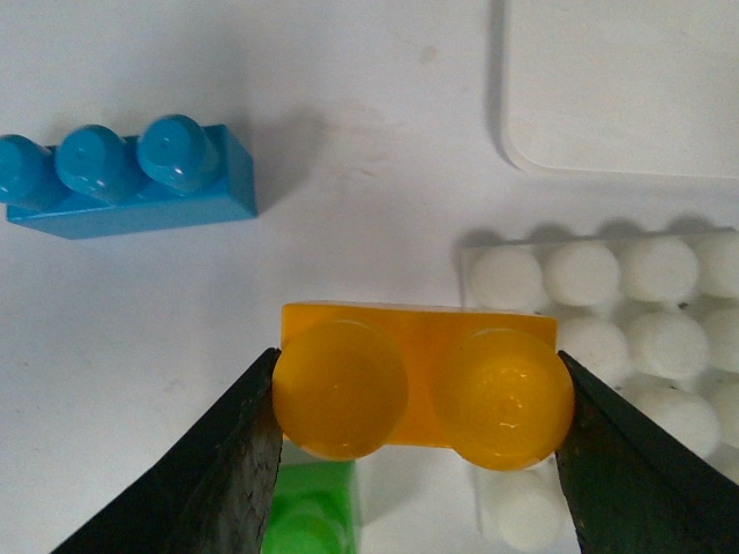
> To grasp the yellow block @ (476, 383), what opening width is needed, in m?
Probably around 0.029 m.
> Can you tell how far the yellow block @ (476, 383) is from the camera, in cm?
About 8.5 cm from the camera.
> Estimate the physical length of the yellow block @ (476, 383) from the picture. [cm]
Roughly 5.7 cm.
